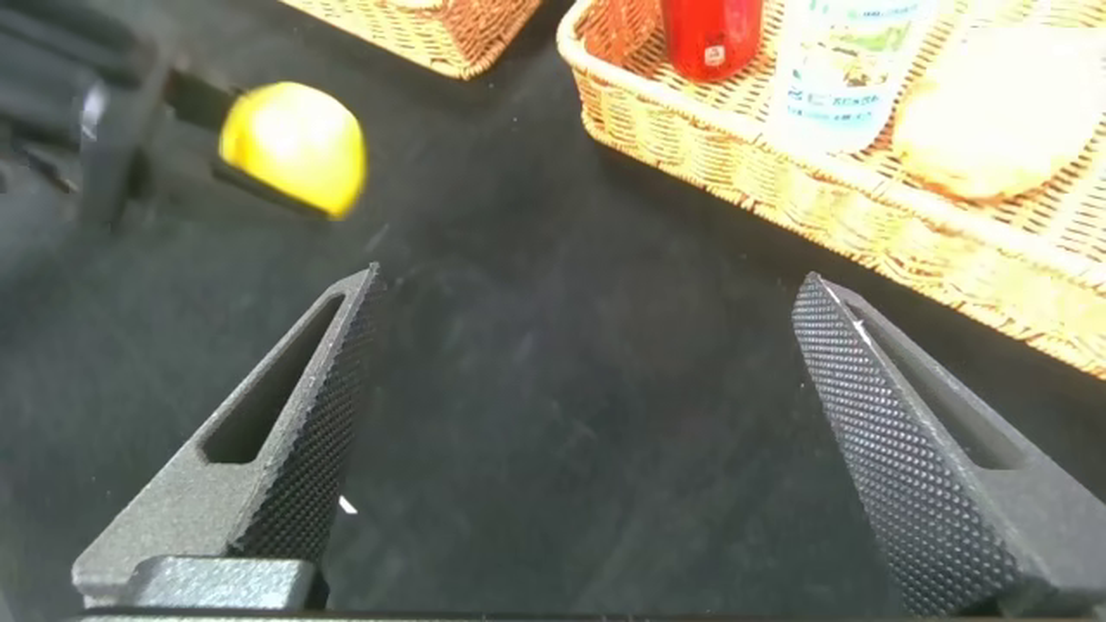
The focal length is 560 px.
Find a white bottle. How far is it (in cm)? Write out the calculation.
Location: (851, 44)
Edges: (778, 63), (903, 80)
Size in pixels = sqrt((903 - 778)^2 + (80 - 63)^2) = 126 px
Physical size ≈ 5.6 cm
Distance from the camera = focal length * physical size / size in pixels = 560 * 5.6 / 126 = 24.9 cm
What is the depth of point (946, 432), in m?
0.089
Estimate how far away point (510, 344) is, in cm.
32.4
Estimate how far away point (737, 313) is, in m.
0.297
